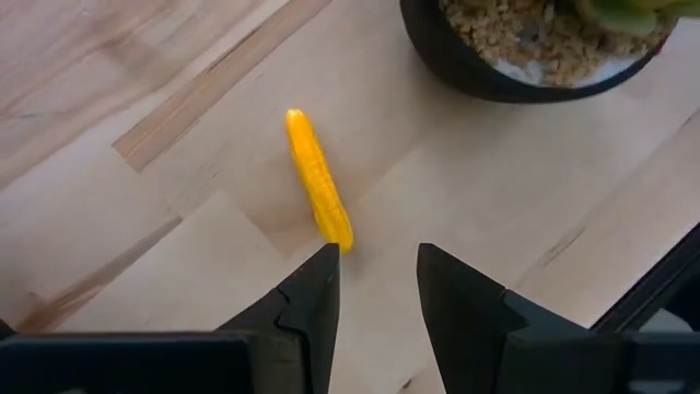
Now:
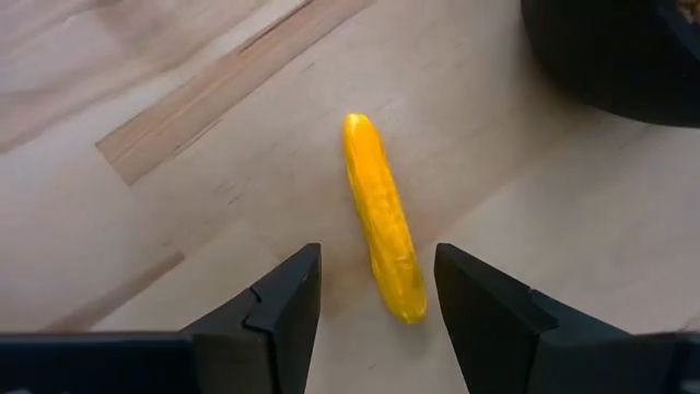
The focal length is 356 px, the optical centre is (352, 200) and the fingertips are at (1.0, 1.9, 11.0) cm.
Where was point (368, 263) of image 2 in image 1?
[312, 214]
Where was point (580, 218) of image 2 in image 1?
[467, 176]
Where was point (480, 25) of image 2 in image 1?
[379, 39]
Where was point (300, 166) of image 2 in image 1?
[258, 149]
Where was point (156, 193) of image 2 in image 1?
[158, 175]
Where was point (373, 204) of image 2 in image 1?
[309, 171]
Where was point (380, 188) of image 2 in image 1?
[312, 160]
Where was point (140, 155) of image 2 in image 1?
[144, 150]
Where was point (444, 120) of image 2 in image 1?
[358, 109]
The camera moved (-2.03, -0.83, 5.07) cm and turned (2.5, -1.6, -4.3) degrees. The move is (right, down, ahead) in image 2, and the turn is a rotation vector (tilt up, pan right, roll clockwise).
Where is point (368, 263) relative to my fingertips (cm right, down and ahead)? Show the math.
In image 1: (312, 214)
Lens distortion: small
Without the rotation = (312, 214) rotated by (-2.5, 1.6, 4.3) degrees = (320, 227)
Parallax in x = 320 − 368 = -48 px
Pixels from centre = 320 − 352 = -32 px
Depth = (focal length × move right − pixels from centre × move ahead) / parallax = (356 × (-2.03) − (-32) × 5.07) / (-48) = (-722.68 − (-162.24)) / (-48) = -560.44 / (-48) = 11.7 cm
Right of the camera = (x − centre x) × depth / focal length = (368 − 352) × 11.7 / 356 = 0.5 cm
Down from the camera = (y − centre y) × depth / focal length = (263 − 200) × 11.7 / 356 = 2.1 cm
From the fingertips = (right, down, depth) − fingertips = (0.5, 2.1, 11.7) − (1.0, 1.9, 11.0) = (-0.5, 0.2, 0.7) cm
Would the fingertips close on that exact spot? maybe
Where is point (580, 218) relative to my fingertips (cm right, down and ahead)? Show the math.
In image 1: (467, 176)
Lens distortion: small
Without the rotation = (467, 176) rotated by (-2.5, 1.6, 4.3) degrees = (479, 201)
Parallax in x = 479 − 580 = -101 px
Pixels from centre = 479 − 352 = 127 px
Depth = (focal length × move right − pixels from centre × move ahead) / parallax = (356 × (-2.03) − 127 × 5.07) / (-101) = (-722.68 − 643.89) / (-101) = -1366.57 / (-101) = 13.5 cm
Right of the camera = (x − centre x) × depth / focal length = (580 − 352) × 13.5 / 356 = 8.6 cm
Down from the camera = (y − centre y) × depth / focal length = (218 − 200) × 13.5 / 356 = 0.7 cm
From the fingertips = (right, down, depth) − fingertips = (8.6, 0.7, 13.5) − (1.0, 1.9, 11.0) = (7.6, -1.2, 2.5) cm
Would the fingertips close on that exact spot? no
